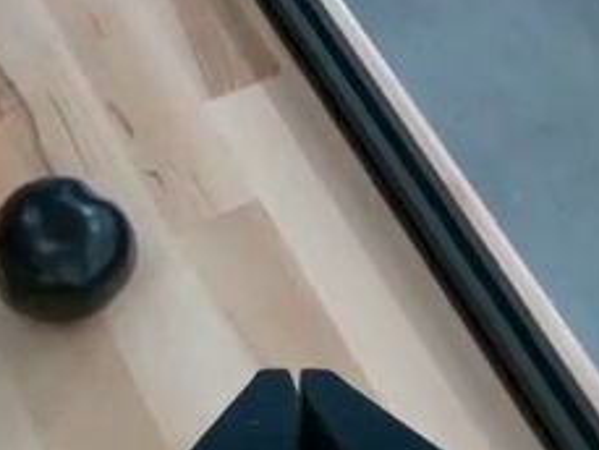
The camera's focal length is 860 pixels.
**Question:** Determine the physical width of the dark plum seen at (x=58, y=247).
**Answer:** 2.2in

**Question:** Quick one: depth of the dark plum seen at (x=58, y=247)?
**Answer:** It's roughly 12.7in from the lens.

